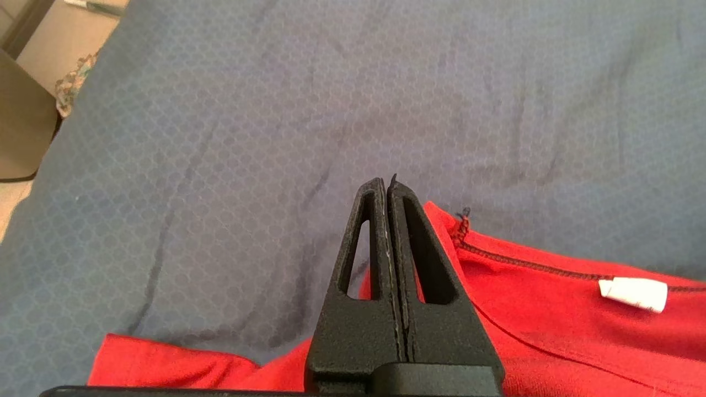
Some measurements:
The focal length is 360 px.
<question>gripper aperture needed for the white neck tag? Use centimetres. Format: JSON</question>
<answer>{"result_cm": 1.3}</answer>
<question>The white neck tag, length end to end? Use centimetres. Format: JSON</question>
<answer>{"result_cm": 3.3}</answer>
